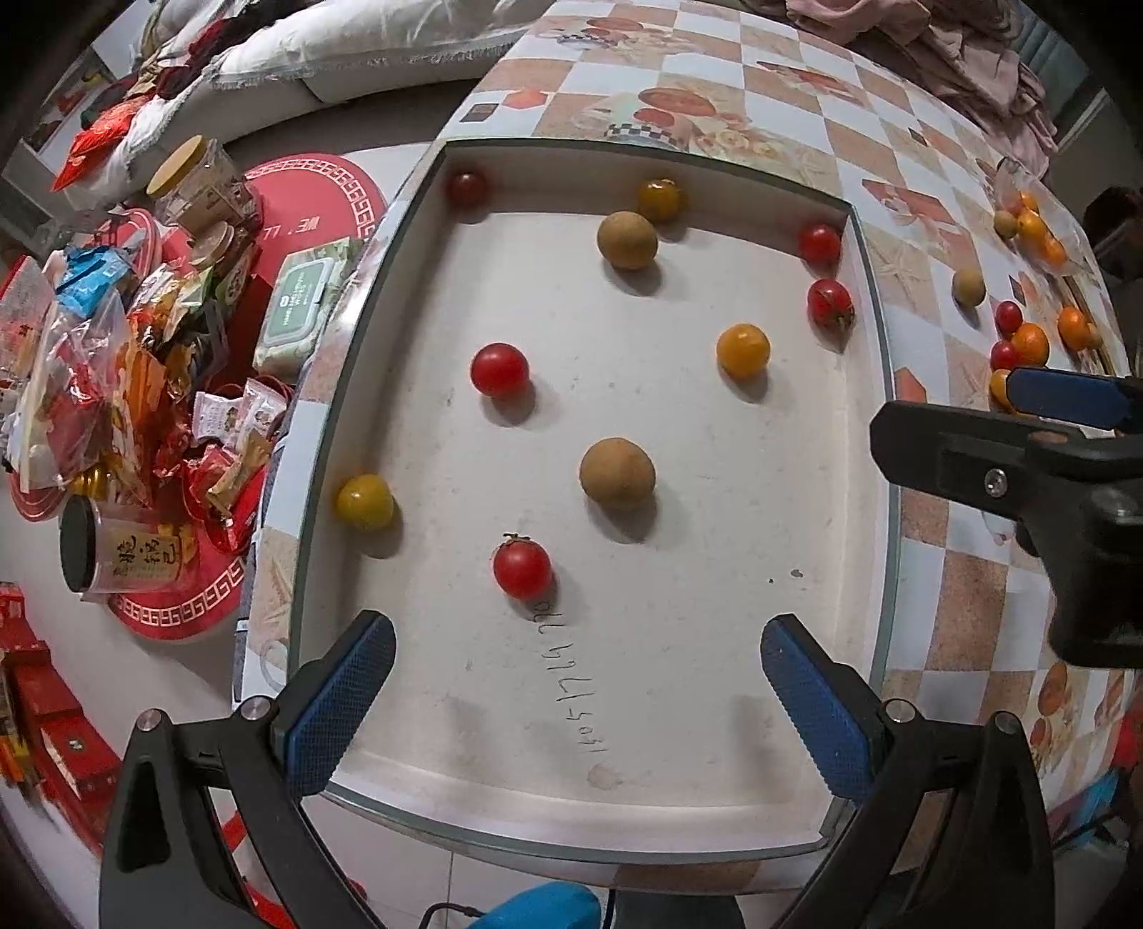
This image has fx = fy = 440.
Between the red cherry tomato located at (498, 372) and the white tray located at (776, 514), which is tinier in actual size?
A) the white tray
B) the red cherry tomato
Answer:
B
Horizontally in the photo, is the path from the red cherry tomato located at (498, 372) to the white tray located at (776, 514) to the right or to the left?
A) left
B) right
Answer:
B
Relative to the photo, should the white tray located at (776, 514) be pushed down or up so it arrives at the red cherry tomato located at (498, 372)?
A) down
B) up
Answer:
B
